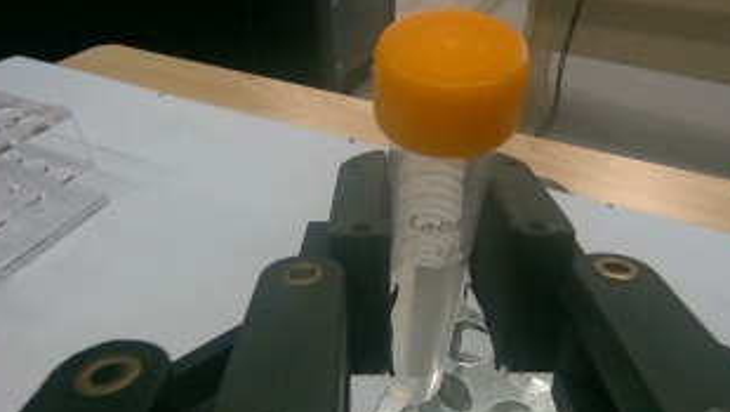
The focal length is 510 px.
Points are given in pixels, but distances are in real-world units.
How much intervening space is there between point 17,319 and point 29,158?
4.62 inches

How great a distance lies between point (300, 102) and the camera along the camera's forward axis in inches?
20.16

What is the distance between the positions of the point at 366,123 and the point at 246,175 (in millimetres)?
141

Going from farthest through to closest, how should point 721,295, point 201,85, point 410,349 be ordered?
point 201,85
point 721,295
point 410,349

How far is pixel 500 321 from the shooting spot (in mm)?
81

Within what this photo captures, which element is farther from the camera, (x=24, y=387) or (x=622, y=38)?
(x=622, y=38)

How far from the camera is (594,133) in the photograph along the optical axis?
171.0 cm

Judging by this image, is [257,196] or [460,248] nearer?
[460,248]

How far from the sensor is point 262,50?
5.242ft

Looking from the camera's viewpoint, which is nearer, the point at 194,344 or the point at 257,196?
the point at 194,344

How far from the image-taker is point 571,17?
4.368 feet

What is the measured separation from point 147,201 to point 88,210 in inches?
1.42

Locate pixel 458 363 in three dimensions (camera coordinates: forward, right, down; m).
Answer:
(0.171, 0.031, 0.053)

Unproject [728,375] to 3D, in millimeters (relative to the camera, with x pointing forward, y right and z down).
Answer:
(51, 38, 18)

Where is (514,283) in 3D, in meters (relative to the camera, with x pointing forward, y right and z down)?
(0.076, 0.022, 0.012)

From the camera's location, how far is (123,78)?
21.95 inches

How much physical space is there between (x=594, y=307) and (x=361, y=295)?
3.2 cm

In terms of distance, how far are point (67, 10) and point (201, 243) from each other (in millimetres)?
1037

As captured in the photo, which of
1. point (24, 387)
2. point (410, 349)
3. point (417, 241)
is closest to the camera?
point (417, 241)

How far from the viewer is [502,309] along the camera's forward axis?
0.080 meters

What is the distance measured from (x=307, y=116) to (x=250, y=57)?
1114 millimetres

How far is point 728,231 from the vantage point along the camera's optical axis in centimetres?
34.9

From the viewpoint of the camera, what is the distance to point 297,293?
68 millimetres
